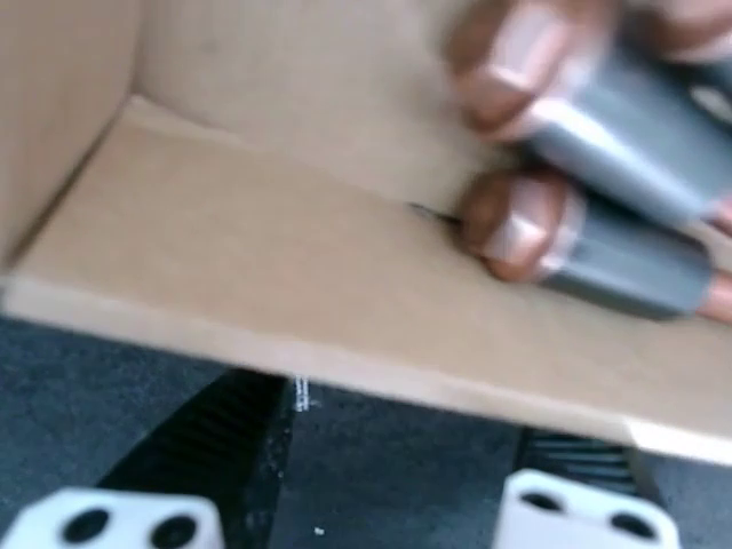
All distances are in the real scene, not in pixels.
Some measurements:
pixel (236, 134) to pixel (257, 463) dist ... 59 mm.
pixel (587, 530) distance from pixel (285, 386) ... 63 mm.
straight-line distance pixel (156, 525) to pixel (542, 479) ... 56 mm.
estimated depth of pixel (156, 525) ... 72 mm.
pixel (587, 530) vs pixel (285, 386) nearer ... Pixel (587, 530).
distance from camera to pixel (257, 463) ... 92 mm.
